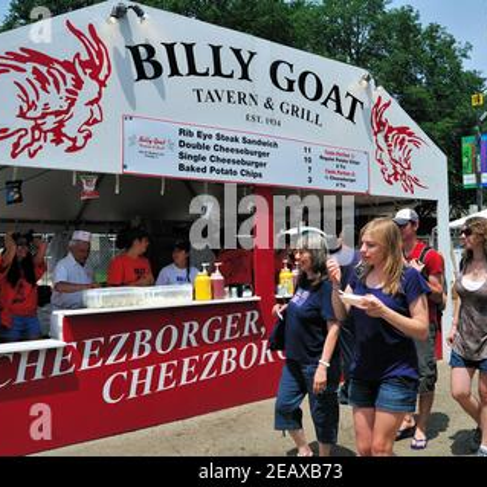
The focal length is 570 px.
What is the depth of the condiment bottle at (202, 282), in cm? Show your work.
Endpoints: (203, 264), (205, 301)
True size: about 38.3 cm
Size in pixels = sqrt((205 - 203)^2 + (301 - 264)^2) = 37 px
Depth = focal length * true size / size in pixels = 570 * 38.3 / 37 = 590.0 cm
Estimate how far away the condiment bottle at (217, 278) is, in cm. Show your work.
Endpoints: (216, 262), (219, 299)
True size: about 39.1 cm
Size in pixels = sqrt((219 - 216)^2 + (299 - 262)^2) = 37 px
Depth = focal length * true size / size in pixels = 570 * 39.1 / 37 = 602.4 cm
